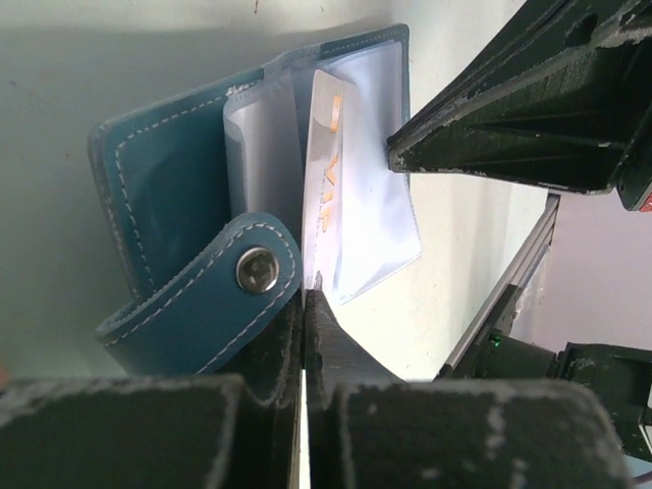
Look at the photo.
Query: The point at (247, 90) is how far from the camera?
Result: ~115 millimeters
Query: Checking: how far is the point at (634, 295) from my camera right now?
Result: ~645 millimeters
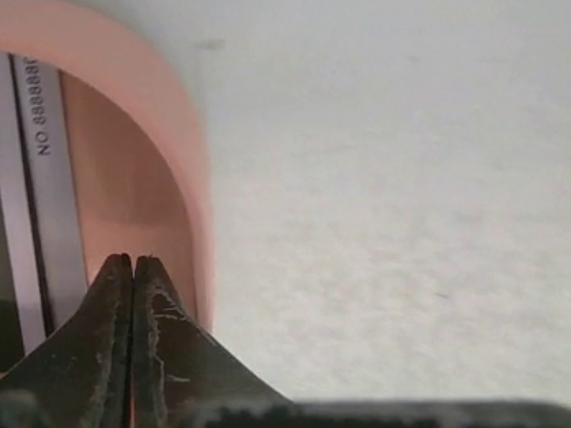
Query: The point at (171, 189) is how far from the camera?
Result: ~153 millimeters
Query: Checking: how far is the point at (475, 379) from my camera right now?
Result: ~186 millimeters
